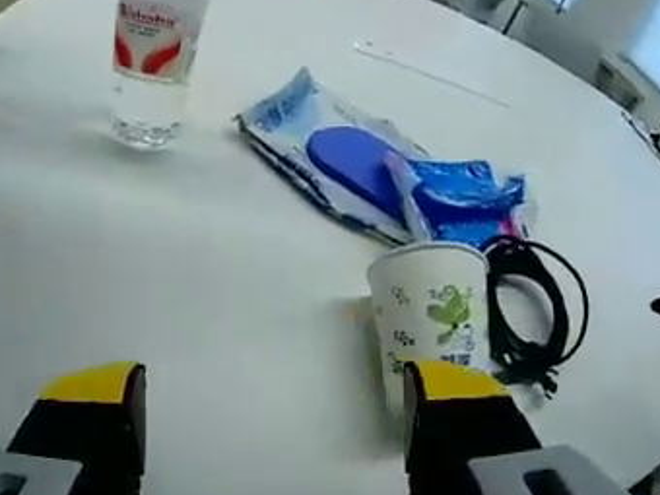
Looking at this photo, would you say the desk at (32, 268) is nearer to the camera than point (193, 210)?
Yes
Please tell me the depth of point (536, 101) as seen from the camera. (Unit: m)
0.708 metres
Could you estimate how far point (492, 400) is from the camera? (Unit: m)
0.085 metres
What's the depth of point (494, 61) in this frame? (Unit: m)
0.778 metres
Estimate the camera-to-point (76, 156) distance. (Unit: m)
0.231 metres
